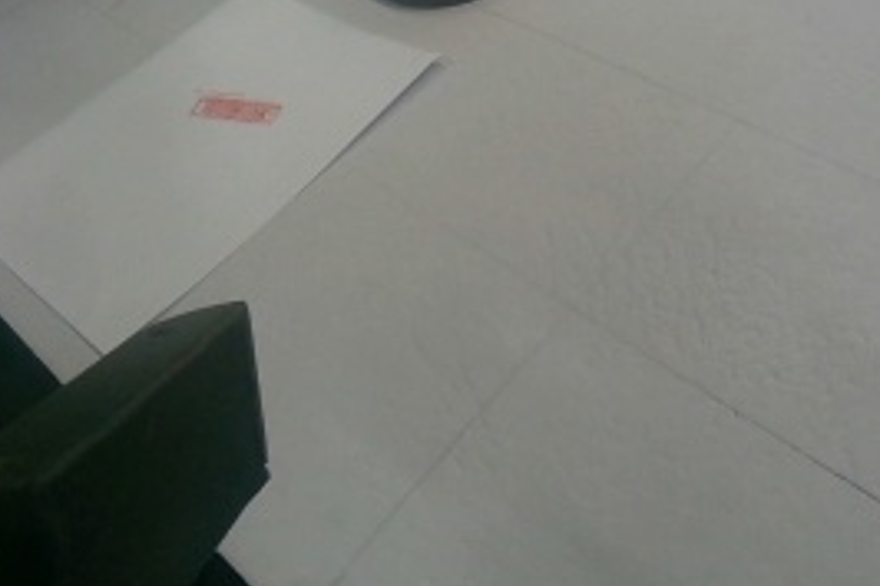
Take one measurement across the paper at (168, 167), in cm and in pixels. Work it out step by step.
Physical size ≈ 14.7 cm
Endpoints: (27, 281), (344, 26)
Size in the image = √((344 - 27)² + (281 - 26)²) = 407 px
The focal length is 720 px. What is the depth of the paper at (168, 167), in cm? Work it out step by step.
Distance from the camera = focal length · physical size / size in the image = 720 · 14.7 / 407 = 26.0 cm
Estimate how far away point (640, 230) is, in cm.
22.2
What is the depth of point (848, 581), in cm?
16.2
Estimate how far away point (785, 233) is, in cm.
21.6
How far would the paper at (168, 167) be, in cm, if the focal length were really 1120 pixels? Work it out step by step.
Distance from the camera = focal length · physical size / size in the image = 1120 · 14.7 / 407 = 40.5 cm
